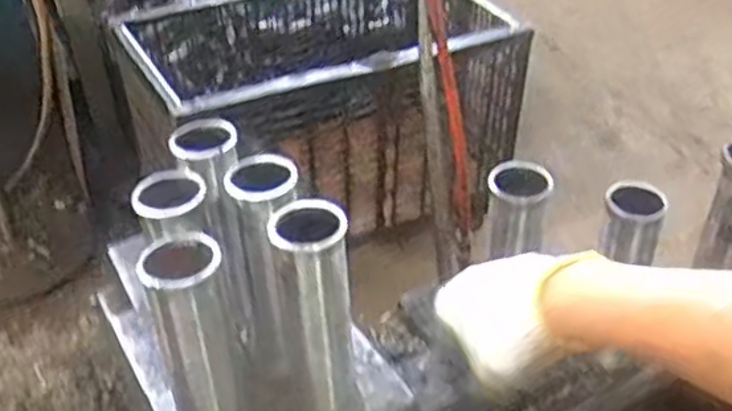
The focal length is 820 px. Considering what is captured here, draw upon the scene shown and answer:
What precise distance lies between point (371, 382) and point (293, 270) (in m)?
0.164

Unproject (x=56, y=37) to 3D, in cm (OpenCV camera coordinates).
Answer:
(-78.6, -42.7, 206.8)

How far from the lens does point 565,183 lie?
261.8 centimetres

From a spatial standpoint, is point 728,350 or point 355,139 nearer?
point 728,350

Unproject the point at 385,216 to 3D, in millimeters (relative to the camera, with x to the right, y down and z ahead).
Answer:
(47, 25, 1947)

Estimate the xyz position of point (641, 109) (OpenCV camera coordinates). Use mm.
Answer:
(854, -300, 2542)

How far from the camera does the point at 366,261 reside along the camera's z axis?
207.1 centimetres

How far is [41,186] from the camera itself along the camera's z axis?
218.0 cm

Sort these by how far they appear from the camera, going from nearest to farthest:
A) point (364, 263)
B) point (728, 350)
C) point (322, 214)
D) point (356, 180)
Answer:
point (728, 350)
point (322, 214)
point (356, 180)
point (364, 263)

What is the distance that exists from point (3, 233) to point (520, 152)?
1570mm

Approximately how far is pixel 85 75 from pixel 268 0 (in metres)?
0.508

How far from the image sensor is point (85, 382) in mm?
1452

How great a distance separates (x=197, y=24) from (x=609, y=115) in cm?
129.5

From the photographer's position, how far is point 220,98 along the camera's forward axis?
1632 mm

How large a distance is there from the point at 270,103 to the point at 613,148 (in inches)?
47.36

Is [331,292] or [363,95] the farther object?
[363,95]

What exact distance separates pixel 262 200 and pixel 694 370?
298 millimetres

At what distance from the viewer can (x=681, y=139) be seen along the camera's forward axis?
241.1 cm

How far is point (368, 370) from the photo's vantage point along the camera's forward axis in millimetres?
677

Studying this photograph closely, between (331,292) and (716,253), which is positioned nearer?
(331,292)

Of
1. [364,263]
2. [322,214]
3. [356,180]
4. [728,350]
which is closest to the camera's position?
[728,350]

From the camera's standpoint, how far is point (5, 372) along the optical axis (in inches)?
52.37

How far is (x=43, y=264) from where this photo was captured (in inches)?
83.88
